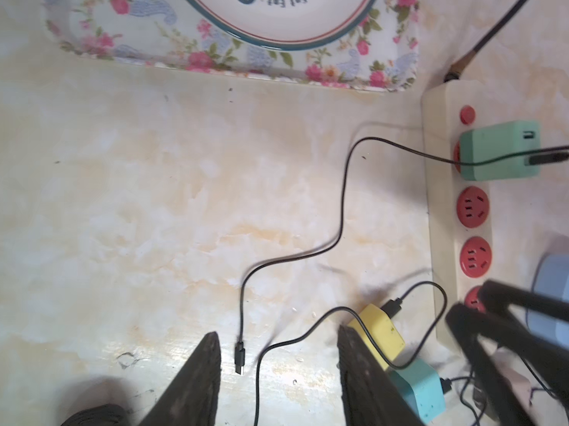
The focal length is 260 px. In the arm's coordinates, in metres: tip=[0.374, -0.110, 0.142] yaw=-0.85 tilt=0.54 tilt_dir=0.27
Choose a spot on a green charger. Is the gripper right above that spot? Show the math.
Green charger: pixel (499, 150)
Going straight down, the gripper lands at: (237, 268)
Gap right in the image ≈ 0.193 m
Gap up in the image ≈ 0.089 m
Image right, in the arm's axes = (cos(yaw), sin(yaw)) = (cos(-0.85), sin(-0.85)) = (0.660, -0.751)
Image up, in the arm's axes = (-sin(yaw), cos(yaw)) = (0.751, 0.660)
Move = gap right * image right + gap up * image up = 0.193 * (0.660, -0.751) + 0.089 * (0.751, 0.660) = (0.194, -0.086) m
Target = tip + move = (0.374, -0.110) + (0.194, -0.086) = (0.568, -0.196) m
Length of the move = sqrt(0.194^2 + (-0.086)^2) = 0.212 m
Lined up (within 0.02 m)? 0.212 >= 0.02, so no
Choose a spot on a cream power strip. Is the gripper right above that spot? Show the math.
Cream power strip: pixel (444, 220)
Going straight down, the gripper lands at: (237, 268)
Gap right in the image ≈ 0.196 m
Gap up in the image ≈ 0.037 m
Image right, in the arm's axes = (cos(yaw), sin(yaw)) = (cos(-0.85), sin(-0.85)) = (0.660, -0.751)
Image up, in the arm's axes = (-sin(yaw), cos(yaw)) = (0.751, 0.660)
Move = gap right * image right + gap up * image up = 0.196 * (0.660, -0.751) + 0.037 * (0.751, 0.660) = (0.157, -0.123) m
Target = tip + move = (0.374, -0.110) + (0.157, -0.123) = (0.531, -0.233) m
Length of the move = sqrt(0.157^2 + (-0.123)^2) = 0.199 m
Lined up (within 0.02 m)? 0.199 >= 0.02, so no
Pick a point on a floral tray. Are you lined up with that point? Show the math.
Floral tray: pixel (88, 40)
Going straight down, the gripper lands at: (237, 268)
Gap right in the image ≈ -0.109 m
Gap up in the image ≈ 0.162 m
Image right, in the arm's axes = (cos(yaw), sin(yaw)) = (cos(-0.85), sin(-0.85)) = (0.660, -0.751)
Image up, in the arm's axes = (-sin(yaw), cos(yaw)) = (0.751, 0.660)
Move = gap right * image right + gap up * image up = -0.109 * (0.660, -0.751) + 0.162 * (0.751, 0.660) = (0.050, 0.189) m
Target = tip + move = (0.374, -0.110) + (0.050, 0.189) = (0.424, 0.079) m
Length of the move = sqrt(0.050^2 + 0.189^2) = 0.196 m
Lined up (within 0.02 m)? 0.196 >= 0.02, so no
